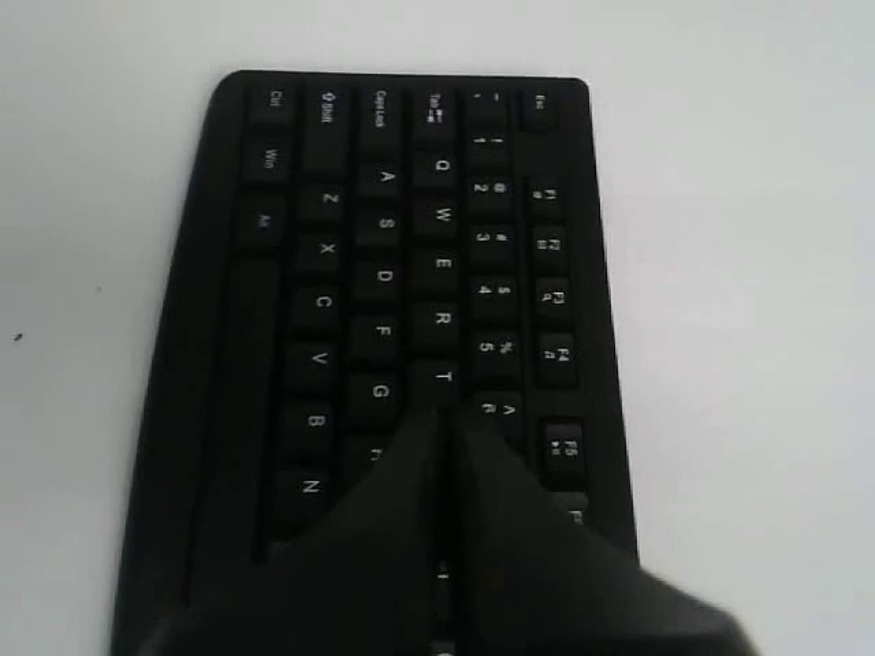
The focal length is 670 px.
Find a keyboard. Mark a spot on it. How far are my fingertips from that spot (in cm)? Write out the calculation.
Where the fingertips would meet: pixel (445, 489), depth ≈ 12.0 cm
Keyboard: pixel (390, 249), depth ≈ 21.7 cm
Forward = object depth − fingertip depth = 21.7 − 12.0 = 9.7 cm
Right of the fingertips ≈ -1.7 cm
Down from the fingertips ≈ -5.0 cm
Straight-line distance = √(forward² + right² + down²) = √(9.7² + (-1.7)² + (-5.0)²) = 11.0 cm
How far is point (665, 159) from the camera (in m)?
0.257
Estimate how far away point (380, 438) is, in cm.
19.5
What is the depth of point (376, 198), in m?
0.224
